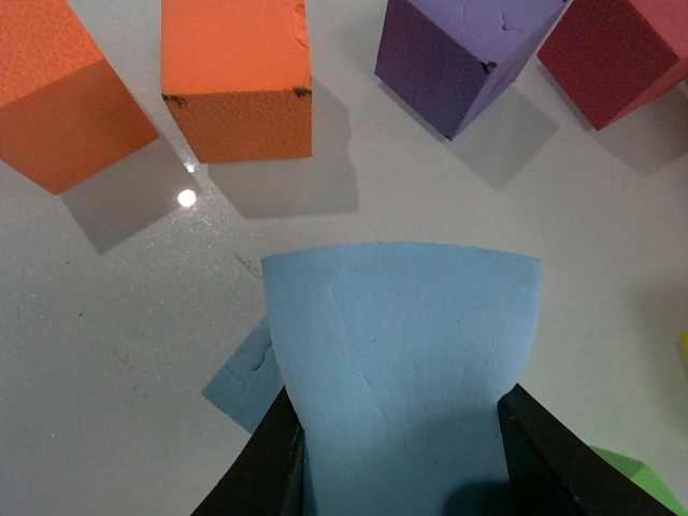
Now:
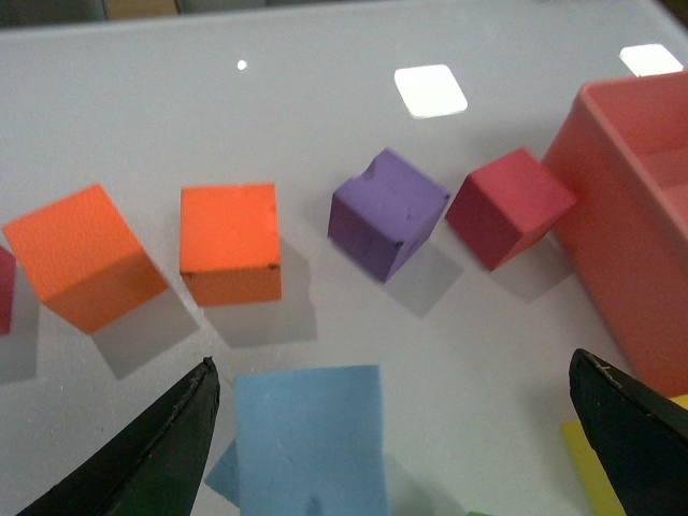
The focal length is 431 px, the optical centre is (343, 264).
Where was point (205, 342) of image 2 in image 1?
[212, 211]
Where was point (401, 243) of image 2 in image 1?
[492, 66]
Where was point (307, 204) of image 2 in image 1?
[348, 30]
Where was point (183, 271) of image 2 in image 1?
[167, 94]
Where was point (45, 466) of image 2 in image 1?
[13, 355]
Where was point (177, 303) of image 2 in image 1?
[173, 158]
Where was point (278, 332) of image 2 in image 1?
[307, 200]
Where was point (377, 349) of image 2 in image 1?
[439, 228]
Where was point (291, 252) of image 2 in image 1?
[325, 94]
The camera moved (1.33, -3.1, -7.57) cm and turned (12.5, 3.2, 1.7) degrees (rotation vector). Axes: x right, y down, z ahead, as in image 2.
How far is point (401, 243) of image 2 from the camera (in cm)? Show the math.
In image 1: (492, 66)
Lens distortion: small
Corrected for the turn = (492, 66) rotated by (-12.5, -3.2, -1.7) degrees = (452, 170)
Shift in y = 170 − 243 = -73 px
Pixels from centre = 170 − 264 = -94 px
Depth = (focal length × move down − pixels from centre × move ahead) / shift = (431 × (-3.1) − (-94) × (-7.57)) / (-73) = (-1336.1 − 711.58) / (-73) = -2047.68 / (-73) = 28.1 cm
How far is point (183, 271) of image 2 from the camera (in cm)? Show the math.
In image 1: (167, 94)
Lens distortion: small
Corrected for the turn = (167, 94) rotated by (-12.5, -3.2, -1.7) degrees = (146, 198)
Shift in y = 198 − 271 = -73 px
Pixels from centre = 198 − 264 = -66 px
Depth = (focal length × move down − pixels from centre × move ahead) / shift = (431 × (-3.1) − (-66) × (-7.57)) / (-73) = (-1336.1 − 499.62) / (-73) = -1835.72 / (-73) = 25.1 cm
